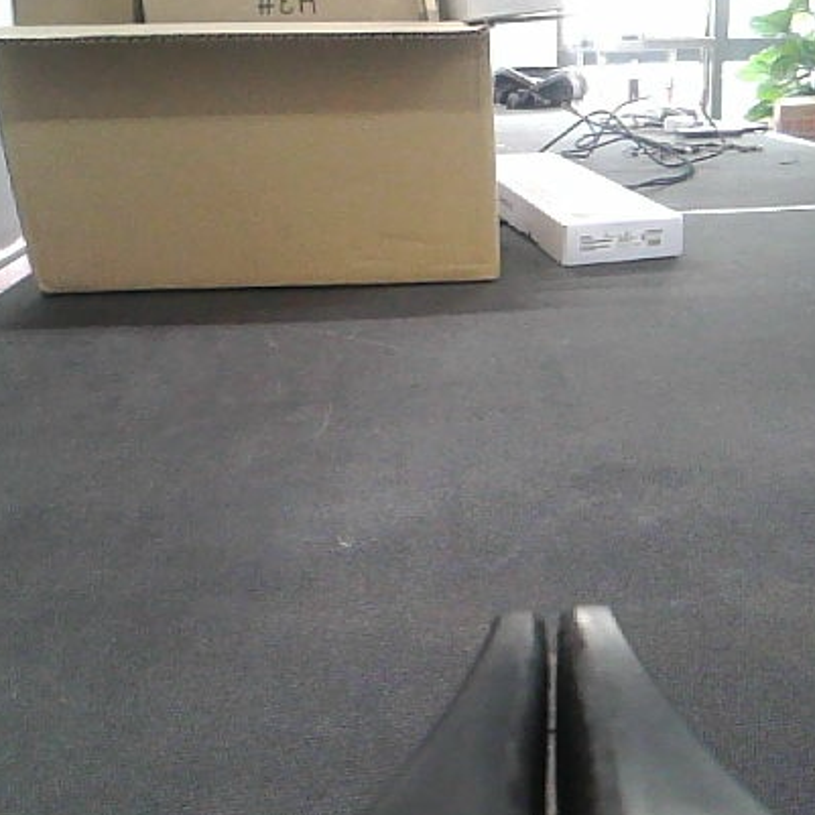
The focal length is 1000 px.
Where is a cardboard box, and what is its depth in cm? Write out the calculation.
Pixel: (251, 155)
Edge pixels: (6, 161), (491, 148)
Size in pixels = sqrt((491 - 6)**2 + (161 - 148)**2) = 485 px
Real size ~ 45.7 cm
Depth = focal length * real size / size in pixels = 1000 * 45.7 / 485 = 94.2 cm
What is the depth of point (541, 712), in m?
0.101
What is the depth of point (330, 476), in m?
0.604
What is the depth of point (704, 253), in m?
1.159
